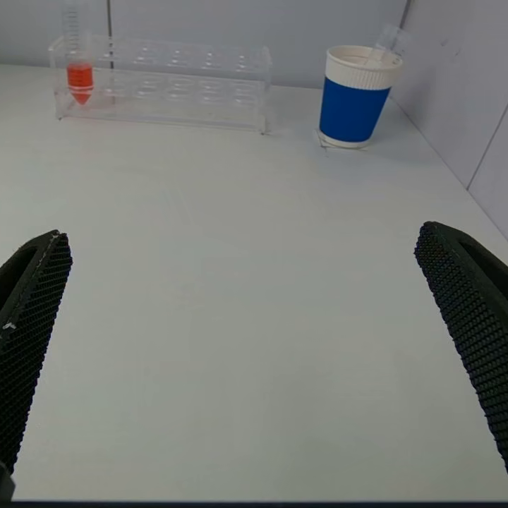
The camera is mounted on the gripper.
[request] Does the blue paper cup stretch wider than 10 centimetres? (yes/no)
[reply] No
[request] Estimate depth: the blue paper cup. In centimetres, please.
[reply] It's 45.4 centimetres away.
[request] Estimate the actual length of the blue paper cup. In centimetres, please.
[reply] Best guess, 10.9 centimetres.
